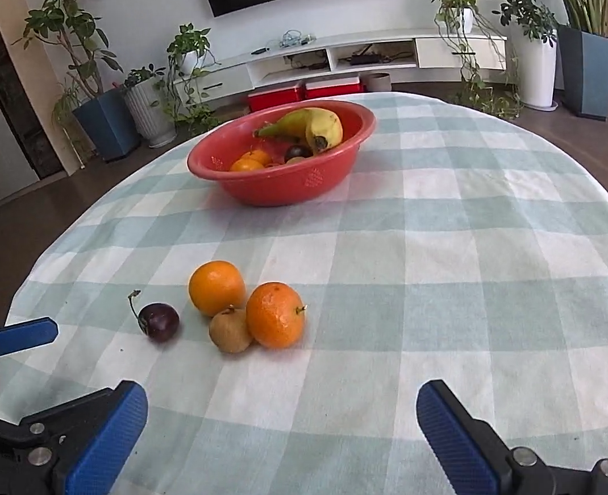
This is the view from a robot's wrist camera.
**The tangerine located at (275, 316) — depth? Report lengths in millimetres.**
191 mm

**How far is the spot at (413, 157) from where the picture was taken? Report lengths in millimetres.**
361 mm

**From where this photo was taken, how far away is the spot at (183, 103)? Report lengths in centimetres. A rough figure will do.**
207 cm

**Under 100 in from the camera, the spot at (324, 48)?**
yes

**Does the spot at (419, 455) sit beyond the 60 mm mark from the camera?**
yes

